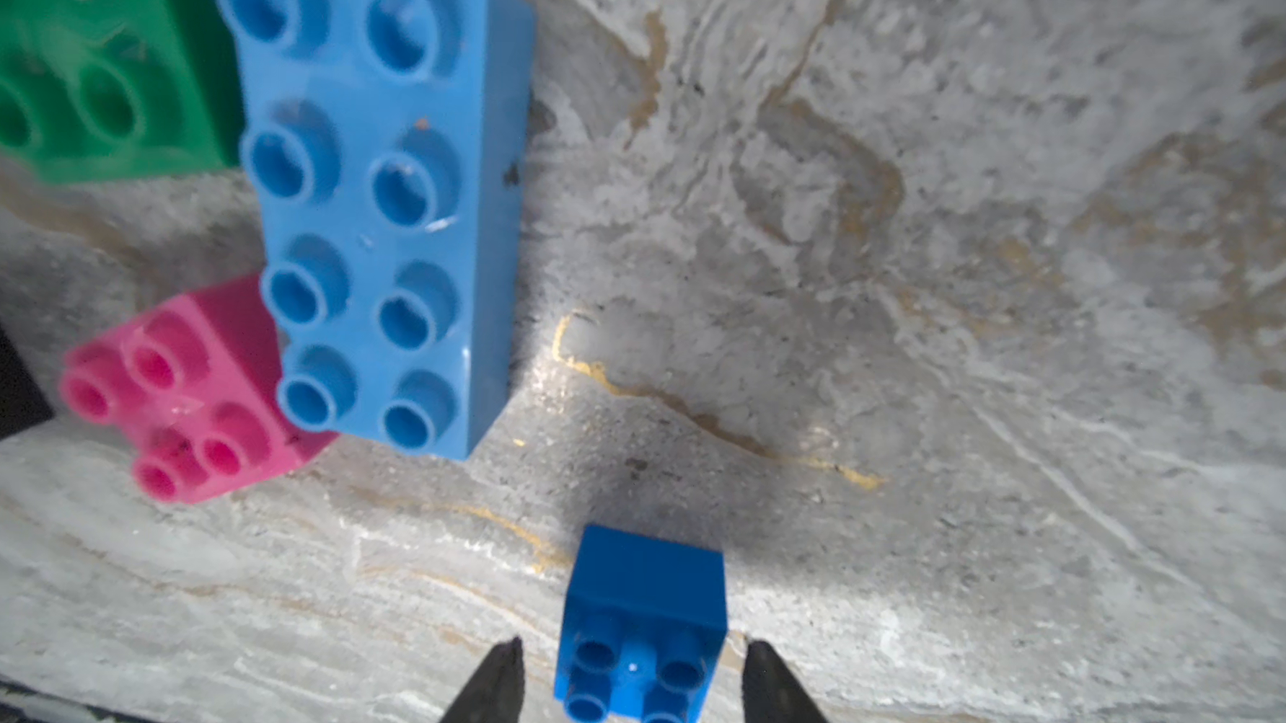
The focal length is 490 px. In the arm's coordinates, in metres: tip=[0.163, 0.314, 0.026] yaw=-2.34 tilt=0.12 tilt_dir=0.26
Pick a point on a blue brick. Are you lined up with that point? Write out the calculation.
Blue brick: at (642, 624)
Where the gripper would land: (638, 671)
Offset right in the image ≈ 0.000 m
Offset up in the image ≈ 0.010 m
Image right, in the arm's axes = (cos(yaw), sin(yaw)) = (cos(-2.34), sin(-2.34)) = (-0.696, -0.718)
Image up, in the arm's axes = (-sin(yaw), cos(yaw)) = (0.718, -0.696)
Move = offset right · image right + offset up · image up = 0.000 · (-0.696, -0.718) + 0.010 · (0.718, -0.696) = (0.007, -0.007) m
Goal = tip + move = (0.163, 0.314) + (0.007, -0.007) = (0.170, 0.307) m
Distance to move = √(0.007² + (-0.007)²) = 0.010 m
Lined up (within 0.02 m)? 0.010 < 0.02, so yes
